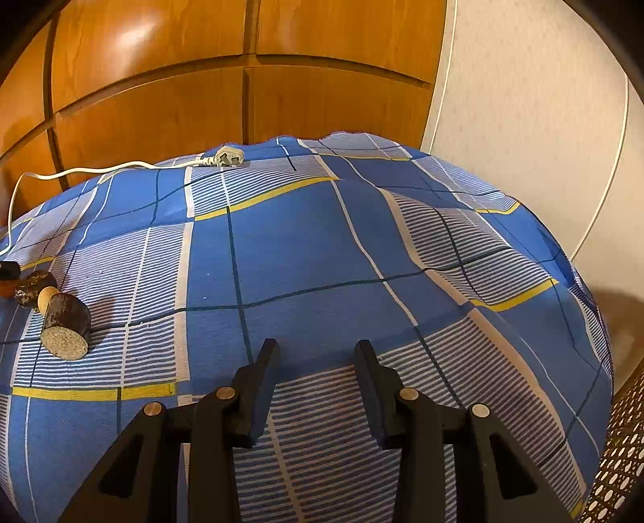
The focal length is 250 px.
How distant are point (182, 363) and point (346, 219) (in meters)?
0.158

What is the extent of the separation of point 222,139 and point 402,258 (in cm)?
36.0

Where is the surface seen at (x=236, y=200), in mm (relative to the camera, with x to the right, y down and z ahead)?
(-73, -73, 210)

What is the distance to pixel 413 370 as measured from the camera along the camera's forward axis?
0.118 metres

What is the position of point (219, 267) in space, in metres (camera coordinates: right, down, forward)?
(-0.066, -0.009, 0.160)

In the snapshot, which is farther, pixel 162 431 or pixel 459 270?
pixel 459 270

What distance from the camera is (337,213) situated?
0.198 meters

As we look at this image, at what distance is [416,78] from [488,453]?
59.7cm

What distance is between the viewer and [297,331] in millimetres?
131

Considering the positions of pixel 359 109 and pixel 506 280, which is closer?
pixel 506 280

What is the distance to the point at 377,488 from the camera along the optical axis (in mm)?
75

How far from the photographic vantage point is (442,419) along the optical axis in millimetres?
65

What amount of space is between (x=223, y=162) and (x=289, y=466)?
311mm

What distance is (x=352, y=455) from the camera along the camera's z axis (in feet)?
0.282

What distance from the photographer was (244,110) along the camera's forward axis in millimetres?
328

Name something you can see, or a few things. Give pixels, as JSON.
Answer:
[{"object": "brown cut cylinder", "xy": [67, 326]}, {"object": "dark fruit", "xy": [34, 284]}]

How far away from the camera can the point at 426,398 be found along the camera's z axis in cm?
7.1

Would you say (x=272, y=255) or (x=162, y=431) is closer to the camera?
(x=162, y=431)
